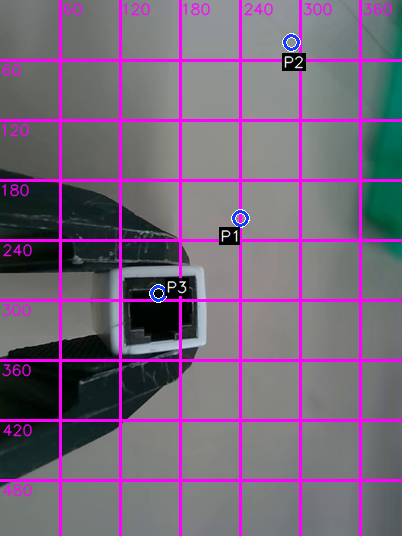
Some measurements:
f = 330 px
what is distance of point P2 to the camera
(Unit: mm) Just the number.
151
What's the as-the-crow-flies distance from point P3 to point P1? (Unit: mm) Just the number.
70
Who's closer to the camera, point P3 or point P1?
point P3
